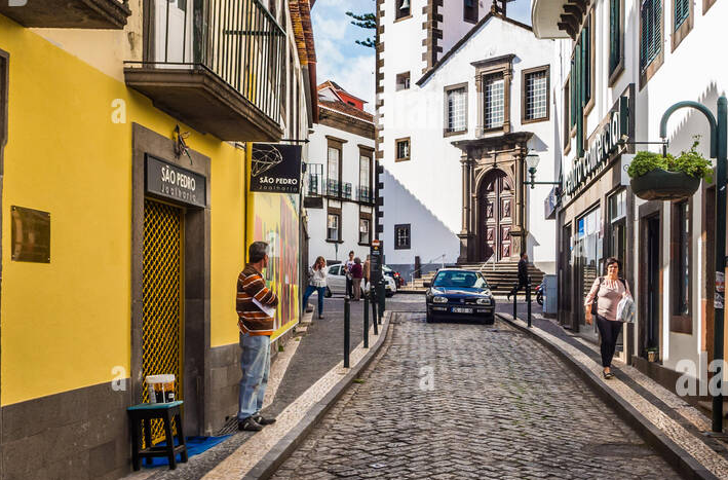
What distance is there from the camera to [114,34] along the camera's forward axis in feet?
26.2

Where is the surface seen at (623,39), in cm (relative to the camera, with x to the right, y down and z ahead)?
(420, -323, 1762)

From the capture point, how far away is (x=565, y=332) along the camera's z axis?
23384mm

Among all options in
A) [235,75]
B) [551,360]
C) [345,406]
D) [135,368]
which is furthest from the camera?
[551,360]

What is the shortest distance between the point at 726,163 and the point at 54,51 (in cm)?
629

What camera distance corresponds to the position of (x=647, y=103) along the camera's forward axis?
1528cm

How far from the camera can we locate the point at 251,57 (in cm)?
1053

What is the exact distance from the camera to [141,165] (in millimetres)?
8523

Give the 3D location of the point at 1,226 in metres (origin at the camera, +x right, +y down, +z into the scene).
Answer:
(-1.96, -0.08, 6.17)

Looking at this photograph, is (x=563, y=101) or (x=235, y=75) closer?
(x=235, y=75)

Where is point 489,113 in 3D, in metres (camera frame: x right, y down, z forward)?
(5.07, -5.10, 44.56)

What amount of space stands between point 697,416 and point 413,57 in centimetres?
3756

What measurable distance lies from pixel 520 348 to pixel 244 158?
9.25 metres

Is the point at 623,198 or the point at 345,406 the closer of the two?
the point at 345,406

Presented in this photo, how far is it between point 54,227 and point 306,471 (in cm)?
304

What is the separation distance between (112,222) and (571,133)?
20.1 meters

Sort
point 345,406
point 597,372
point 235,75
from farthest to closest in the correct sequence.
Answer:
1. point 597,372
2. point 345,406
3. point 235,75

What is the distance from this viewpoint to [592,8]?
21351 mm

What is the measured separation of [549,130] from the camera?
4212cm

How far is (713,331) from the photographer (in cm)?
1152

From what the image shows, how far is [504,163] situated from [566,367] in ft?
89.4

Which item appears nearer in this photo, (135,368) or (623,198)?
(135,368)

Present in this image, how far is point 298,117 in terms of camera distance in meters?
24.4
